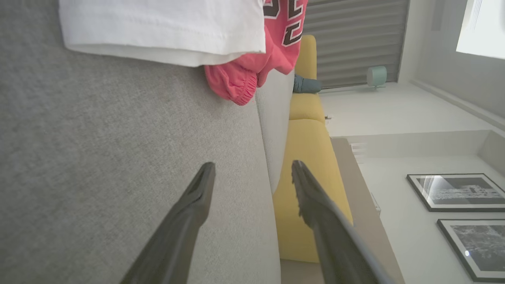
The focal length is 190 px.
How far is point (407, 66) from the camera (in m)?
3.13
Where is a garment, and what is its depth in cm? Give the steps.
Pixel: (188, 32)
Edges: (62, 33), (264, 33)
Size in pixels = 264 - 62 = 202 px
True size ≈ 12.1 cm
Distance from the camera = focal length × true size / size in pixels = 190 × 12.1 / 202 = 11.4 cm
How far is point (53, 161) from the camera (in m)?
0.08
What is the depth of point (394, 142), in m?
1.90
